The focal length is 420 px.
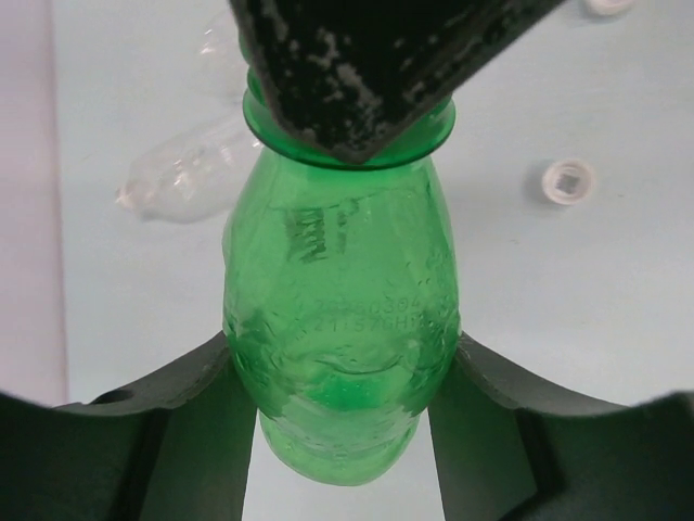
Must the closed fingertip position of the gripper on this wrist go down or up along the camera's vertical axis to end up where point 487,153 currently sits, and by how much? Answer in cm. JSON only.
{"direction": "up", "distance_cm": 9.9}

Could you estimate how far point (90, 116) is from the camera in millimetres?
489

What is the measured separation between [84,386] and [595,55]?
642 millimetres

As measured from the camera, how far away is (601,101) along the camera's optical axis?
0.279 m

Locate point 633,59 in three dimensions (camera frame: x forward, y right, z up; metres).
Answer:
(0.269, 0.182, 0.131)

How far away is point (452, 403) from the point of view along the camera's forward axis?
103mm

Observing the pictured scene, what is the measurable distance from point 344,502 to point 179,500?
366 mm

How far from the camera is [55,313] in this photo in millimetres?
545

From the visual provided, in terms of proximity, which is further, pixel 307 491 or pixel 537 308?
pixel 307 491

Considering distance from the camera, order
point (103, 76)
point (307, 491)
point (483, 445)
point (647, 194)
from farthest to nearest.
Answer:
point (103, 76) > point (307, 491) > point (647, 194) > point (483, 445)

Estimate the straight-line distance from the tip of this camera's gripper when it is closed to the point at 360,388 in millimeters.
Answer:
57

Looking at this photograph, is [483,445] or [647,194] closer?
[483,445]

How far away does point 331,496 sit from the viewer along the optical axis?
1.300ft

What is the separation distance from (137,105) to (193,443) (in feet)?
1.568

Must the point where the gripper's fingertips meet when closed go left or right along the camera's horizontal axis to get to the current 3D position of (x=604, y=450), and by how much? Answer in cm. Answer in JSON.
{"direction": "right", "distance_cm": 3.0}

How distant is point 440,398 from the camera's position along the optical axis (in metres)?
0.113

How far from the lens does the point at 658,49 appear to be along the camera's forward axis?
264mm

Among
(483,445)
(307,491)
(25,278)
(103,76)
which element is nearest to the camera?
(483,445)

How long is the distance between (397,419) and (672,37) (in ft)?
0.990

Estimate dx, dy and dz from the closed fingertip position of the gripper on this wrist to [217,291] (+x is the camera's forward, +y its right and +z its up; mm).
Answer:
(281, -134, -10)

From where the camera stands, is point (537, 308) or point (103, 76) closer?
point (537, 308)

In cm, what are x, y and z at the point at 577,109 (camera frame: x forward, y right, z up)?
(28.5, 15.4, 10.5)

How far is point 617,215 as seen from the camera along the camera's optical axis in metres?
0.280

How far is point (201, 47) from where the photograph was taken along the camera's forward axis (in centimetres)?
41.2

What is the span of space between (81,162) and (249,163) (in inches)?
9.97

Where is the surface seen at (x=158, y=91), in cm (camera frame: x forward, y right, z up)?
(44.1, -20.1, 18.0)

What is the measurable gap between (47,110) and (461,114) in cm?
50.5
